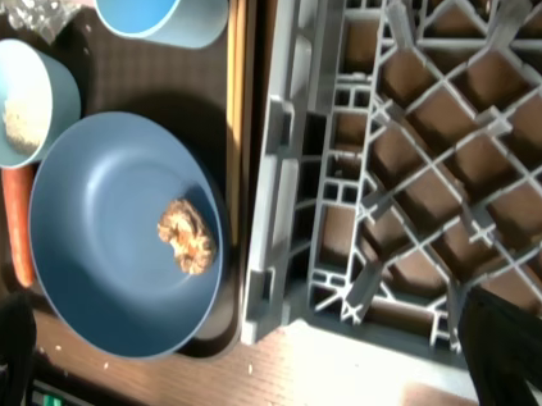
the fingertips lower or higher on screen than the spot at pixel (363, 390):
higher
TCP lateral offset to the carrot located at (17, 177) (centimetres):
left 23.4
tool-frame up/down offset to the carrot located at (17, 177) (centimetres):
down 10.5
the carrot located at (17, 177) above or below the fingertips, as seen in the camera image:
above
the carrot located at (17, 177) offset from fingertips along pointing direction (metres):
0.303
